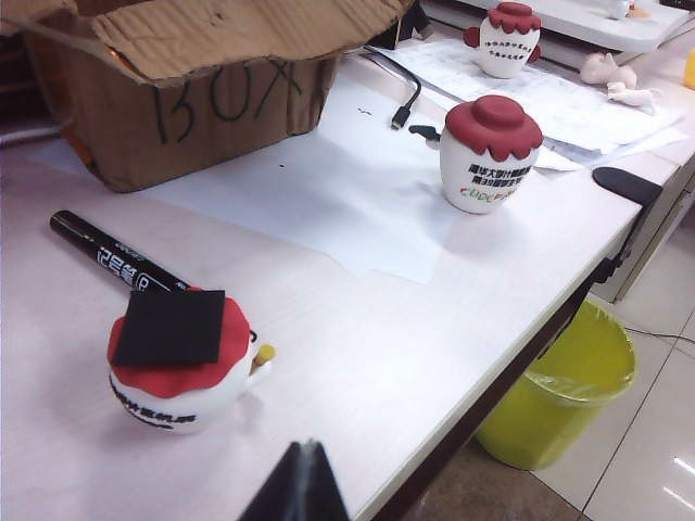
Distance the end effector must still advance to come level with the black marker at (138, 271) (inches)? The remaining forward travel before the fingers are even with the black marker at (138, 271) is 6.1 inches.
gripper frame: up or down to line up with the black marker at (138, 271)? For pointing at the black marker at (138, 271), the required vertical shift in gripper coordinates is down.
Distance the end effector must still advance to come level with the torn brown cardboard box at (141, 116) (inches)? The remaining forward travel before the fingers are even with the torn brown cardboard box at (141, 116) is 9.4 inches.
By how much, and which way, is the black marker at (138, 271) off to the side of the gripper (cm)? The sideways correction needed to align the end effector with the black marker at (138, 271) is 10.5 centimeters left.
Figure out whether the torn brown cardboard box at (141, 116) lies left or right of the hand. To bring the tool in line with the torn brown cardboard box at (141, 116), nudge it left.
